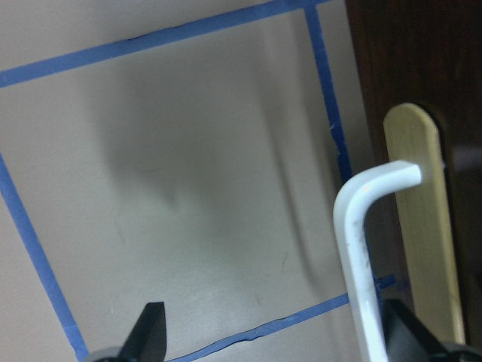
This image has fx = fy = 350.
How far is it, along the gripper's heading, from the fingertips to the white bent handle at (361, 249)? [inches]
~0.4 in
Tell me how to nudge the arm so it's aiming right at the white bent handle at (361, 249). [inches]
Right 1.8 in; up 1.0 in
